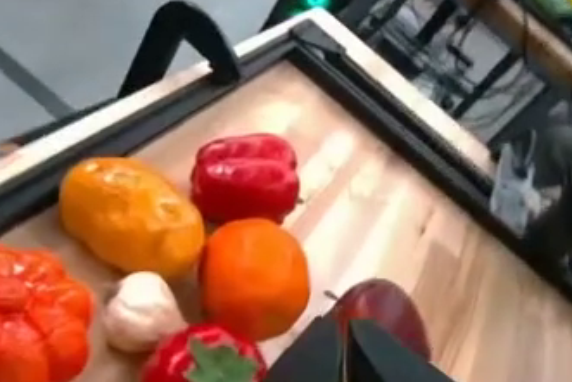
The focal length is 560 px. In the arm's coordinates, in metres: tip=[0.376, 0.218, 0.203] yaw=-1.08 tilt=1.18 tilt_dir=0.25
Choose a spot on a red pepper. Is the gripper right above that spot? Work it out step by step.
Red pepper: at (246, 184)
Where the gripper would land: below the image
Offset right in the image ≈ 0.037 m
Offset up in the image ≈ 0.237 m
Image right, in the arm's axes = (cos(yaw), sin(yaw)) = (cos(-1.08), sin(-1.08)) = (0.471, -0.882)
Image up, in the arm's axes = (-sin(yaw), cos(yaw)) = (0.882, 0.471)
Move = offset right * image right + offset up * image up = 0.037 * (0.471, -0.882) + 0.237 * (0.882, 0.471) = (0.226, 0.079) m
Target = tip + move = (0.376, 0.218) + (0.226, 0.079) = (0.602, 0.297) m
Distance to move = sqrt(0.226^2 + 0.079^2) = 0.239 m
Lined up (within 0.02 m)? 0.239 >= 0.02, so no
